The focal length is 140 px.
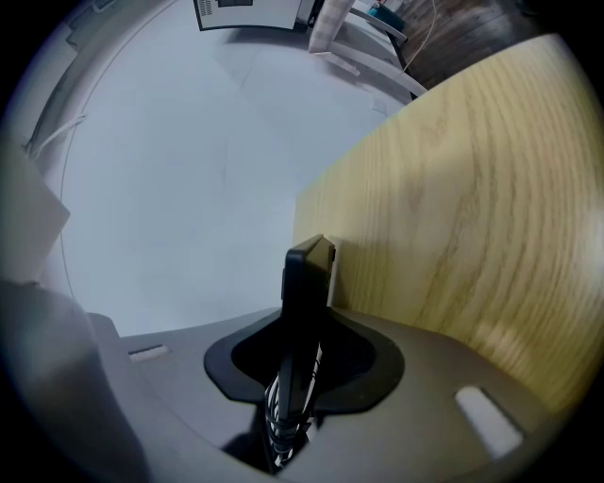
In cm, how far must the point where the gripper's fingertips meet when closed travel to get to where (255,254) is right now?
39.5

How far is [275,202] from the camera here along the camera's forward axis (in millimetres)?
471

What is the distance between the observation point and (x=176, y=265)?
390 millimetres

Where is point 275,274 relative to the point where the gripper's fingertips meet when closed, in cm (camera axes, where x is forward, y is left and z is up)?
(38.7, 9.5, -7.1)

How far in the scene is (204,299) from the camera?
0.427 meters

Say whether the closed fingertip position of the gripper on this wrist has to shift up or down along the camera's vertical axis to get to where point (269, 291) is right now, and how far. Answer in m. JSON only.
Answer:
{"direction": "down", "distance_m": 0.135}

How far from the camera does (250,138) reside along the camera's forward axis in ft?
1.369

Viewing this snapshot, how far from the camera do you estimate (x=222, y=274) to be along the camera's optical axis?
0.441m

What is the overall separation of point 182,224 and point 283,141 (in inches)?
17.70

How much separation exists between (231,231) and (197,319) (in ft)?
1.195

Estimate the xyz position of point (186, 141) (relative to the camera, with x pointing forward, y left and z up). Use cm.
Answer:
(35.1, 40.5, 33.6)

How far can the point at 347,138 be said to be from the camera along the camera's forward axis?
0.517m

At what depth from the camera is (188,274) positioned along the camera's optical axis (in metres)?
0.405

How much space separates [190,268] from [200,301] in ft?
0.414

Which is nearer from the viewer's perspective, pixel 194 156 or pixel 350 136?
pixel 194 156

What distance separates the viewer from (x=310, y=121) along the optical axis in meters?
0.468

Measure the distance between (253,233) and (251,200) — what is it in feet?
0.361

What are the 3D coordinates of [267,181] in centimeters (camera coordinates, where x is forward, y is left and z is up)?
(45.4, 12.2, 19.5)

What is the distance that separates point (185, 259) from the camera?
399 mm

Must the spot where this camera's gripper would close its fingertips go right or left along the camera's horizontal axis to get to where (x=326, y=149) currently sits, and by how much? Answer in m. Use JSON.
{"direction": "right", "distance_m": 0.093}

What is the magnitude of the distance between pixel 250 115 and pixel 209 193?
1.053 feet

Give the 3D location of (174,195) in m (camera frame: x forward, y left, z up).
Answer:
(0.365, 0.429, 0.144)

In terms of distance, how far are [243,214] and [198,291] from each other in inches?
12.51
